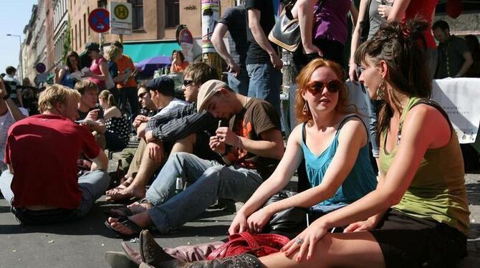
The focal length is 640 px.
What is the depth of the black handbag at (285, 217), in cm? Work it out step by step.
Edge pixels: (265, 225), (306, 225)
True span ≈ 22.5 cm
Span in the image = 306 - 265 = 41 px
Distance from the camera = focal length * true span / span in the image = 640 * 22.5 / 41 = 351.2 cm
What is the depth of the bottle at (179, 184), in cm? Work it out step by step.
Edge pixels: (180, 175), (179, 192)
True span ≈ 13.5 cm
Span in the image = sqrt((180 - 179)^2 + (192 - 175)^2) = 17 px
Distance from the camera = focal length * true span / span in the image = 640 * 13.5 / 17 = 508.2 cm
